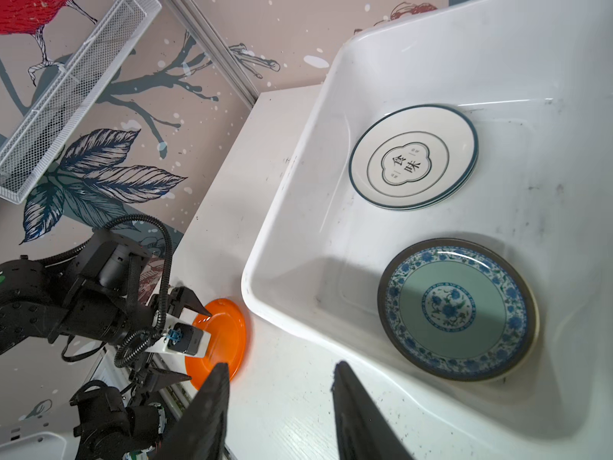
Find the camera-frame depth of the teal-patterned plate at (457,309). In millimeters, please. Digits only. 323
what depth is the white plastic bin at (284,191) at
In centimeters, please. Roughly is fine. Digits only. 35
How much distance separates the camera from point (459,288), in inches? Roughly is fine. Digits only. 13
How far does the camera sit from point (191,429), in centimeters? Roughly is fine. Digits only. 6
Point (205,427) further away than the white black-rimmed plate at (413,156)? no
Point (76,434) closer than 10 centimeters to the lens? no
